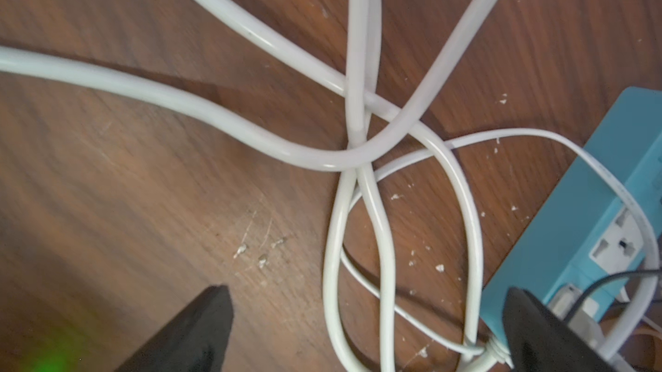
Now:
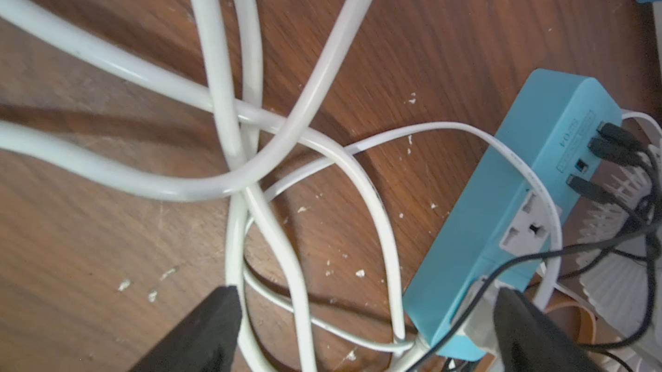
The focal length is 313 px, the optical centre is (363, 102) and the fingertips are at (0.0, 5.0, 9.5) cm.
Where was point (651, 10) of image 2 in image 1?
out of view
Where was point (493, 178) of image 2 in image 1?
[581, 188]
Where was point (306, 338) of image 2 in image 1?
[388, 325]
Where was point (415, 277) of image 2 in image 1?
[493, 279]
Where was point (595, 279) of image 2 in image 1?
out of view
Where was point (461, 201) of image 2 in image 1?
[546, 207]
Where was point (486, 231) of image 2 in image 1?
[576, 240]
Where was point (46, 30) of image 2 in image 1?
[228, 15]
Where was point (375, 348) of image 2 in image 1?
[448, 347]
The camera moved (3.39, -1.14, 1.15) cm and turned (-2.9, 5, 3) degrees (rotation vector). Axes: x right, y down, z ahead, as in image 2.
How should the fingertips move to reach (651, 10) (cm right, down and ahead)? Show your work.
In image 1: out of view, so can't triangulate
Estimated depth ≈ 21.0 cm
Right of the camera ≈ 19.4 cm
Down from the camera ≈ -5.9 cm
From the fingertips = (right, down, depth) - fingertips = (19.4, -5.9, 21.0) - (0.0, 5.0, 9.5) = (19.4, -10.9, 11.5) cm
Would the fingertips close on that exact spot? no
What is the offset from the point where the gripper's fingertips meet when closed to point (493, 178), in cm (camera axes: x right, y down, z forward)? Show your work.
In image 1: (581, 188)
Lens distortion: small
With the camera's turn undone = (581, 188) rotated by (2.9, -5, -3) degrees = (544, 157)
Shift in x = 544 - 493 = 51 px
Pixels from centre = 544 - 363 = 181 px
Depth = (focal length * move right - pixels from centre * move ahead) / shift = (313 * 3.39 - 181 * 1.15) / 51 = (1061.07 - 208.15) / 51 = 852.92 / 51 = 16.7 cm
Right of the camera ≈ 6.9 cm
Down from the camera ≈ 3.8 cm
From the fingertips = (right, down, depth) - fingertips = (6.9, 3.8, 16.7) - (0.0, 5.0, 9.5) = (6.9, -1.2, 7.2) cm
Would the fingertips close on that exact spot? no
